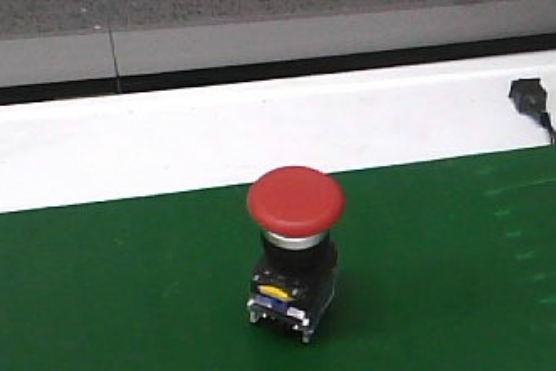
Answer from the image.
**Question:** Quick check: width of the red button? Answer in cm. A rough figure will do. Leave out the unit.
**Answer:** 4

**Question:** Depth reading at the red button? Answer in cm. A rough figure will do. Leave out the unit.
**Answer:** 32

